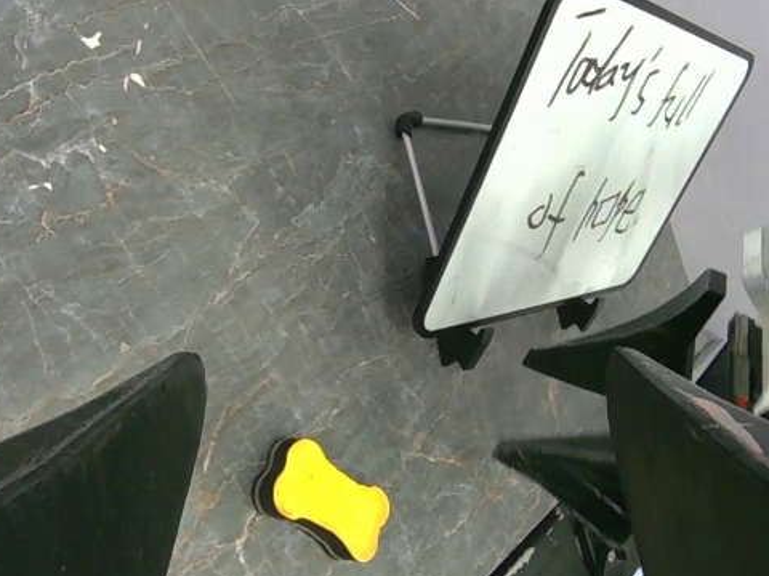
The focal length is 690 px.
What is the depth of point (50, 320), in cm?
27.6
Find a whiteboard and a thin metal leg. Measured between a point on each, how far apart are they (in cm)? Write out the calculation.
Whiteboard: pixel (628, 79), depth ≈ 40.1 cm
Thin metal leg: pixel (426, 119), depth ≈ 47.9 cm
Offset in the image plane ≈ 11.6 cm
Depth offset = 47.9 - 40.1 = 7.8 cm
Total distance = √(offset in the image plane² + depth offset²) = √(11.6² + 7.8²) = 14.0 cm
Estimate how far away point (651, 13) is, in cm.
38.0
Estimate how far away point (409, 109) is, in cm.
47.3
